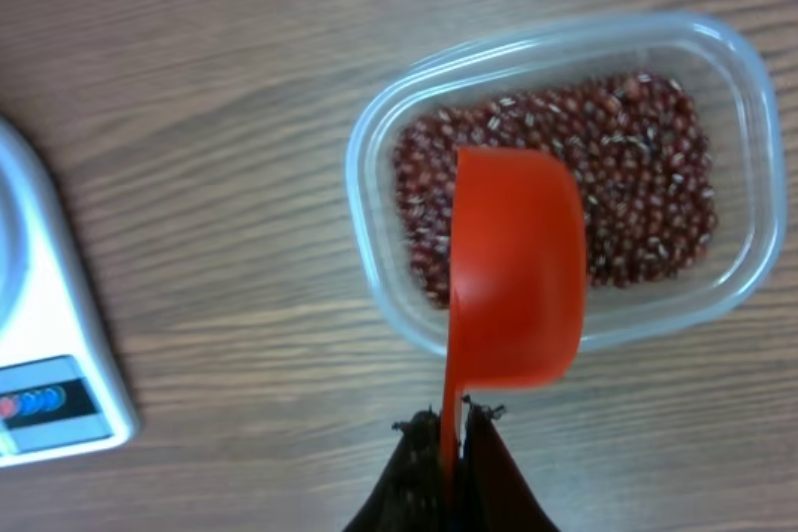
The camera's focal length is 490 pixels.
Question: Distance from the end of the fingers to the scale at pixel x=60, y=407, please. Reply in plain English.
Answer: roughly 0.294 m

Question: The bowl at pixel x=685, y=45: lateral and vertical shift needed to align the TCP? Reply in plain English.
Answer: I'd say 0.084 m to the right and 0.070 m up.

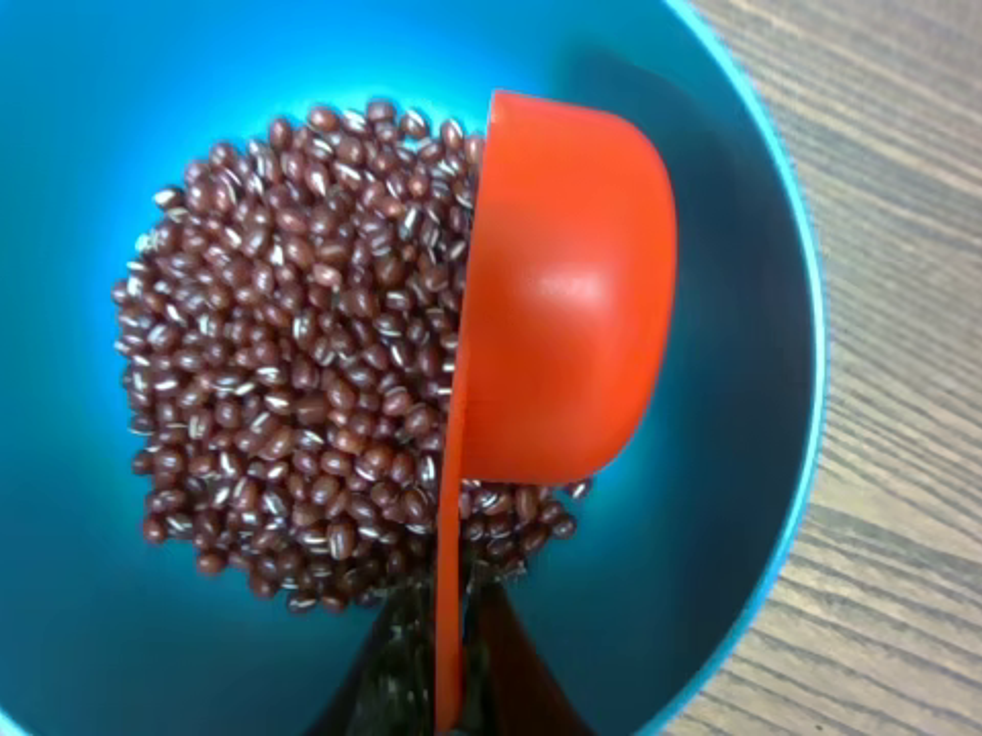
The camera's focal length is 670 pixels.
Question: Distance from the end of the fingers to the orange scoop at pixel x=567, y=297, please. Reply in plain English.
Answer: roughly 0.048 m

Question: The bowl at pixel x=64, y=99: lateral and vertical shift needed to align the TCP? Reply in plain English.
Answer: I'd say 0.079 m to the left and 0.065 m up.

